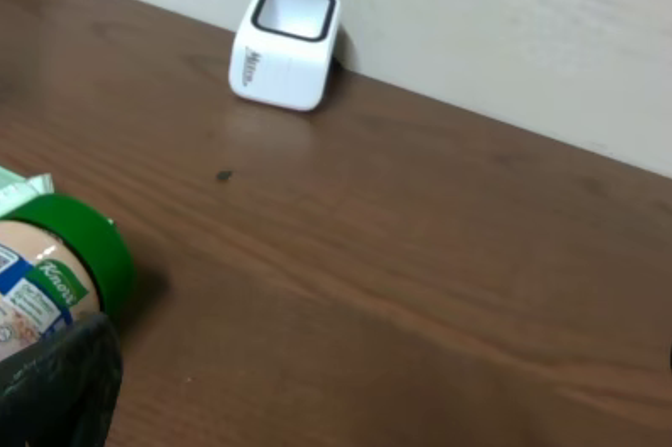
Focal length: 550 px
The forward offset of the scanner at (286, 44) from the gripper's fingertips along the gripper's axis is 0.399 meters.
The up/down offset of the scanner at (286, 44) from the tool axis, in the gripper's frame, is 0.038 meters down.
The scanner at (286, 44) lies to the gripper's left.
